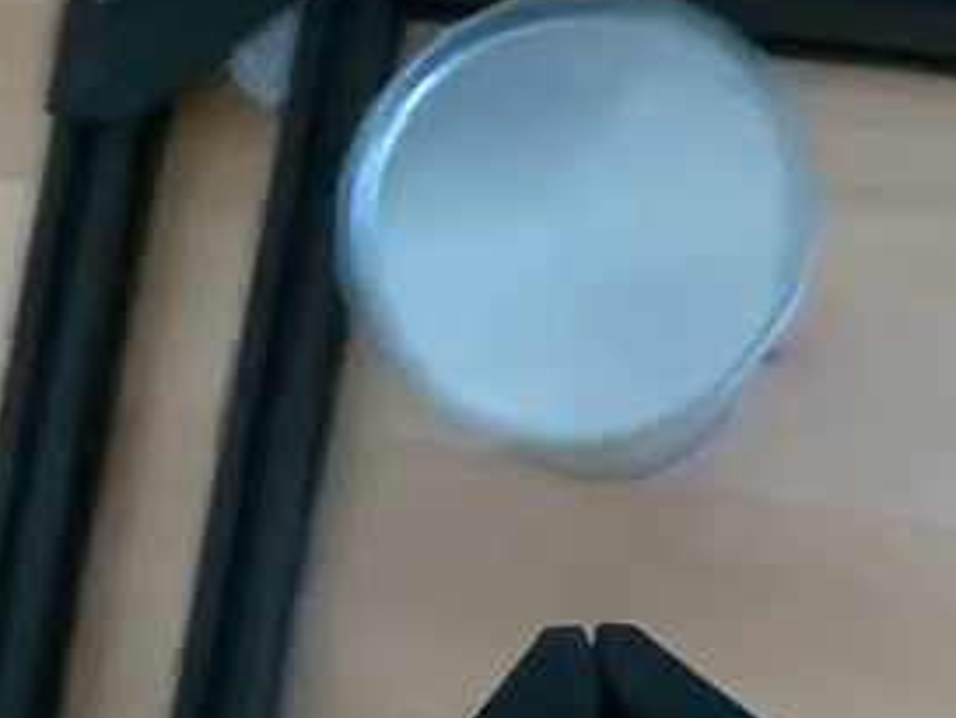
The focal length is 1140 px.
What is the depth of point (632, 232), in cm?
16.8
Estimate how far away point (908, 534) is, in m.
0.25
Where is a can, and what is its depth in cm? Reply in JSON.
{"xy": [576, 204], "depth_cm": 16.9}
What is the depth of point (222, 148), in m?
0.28
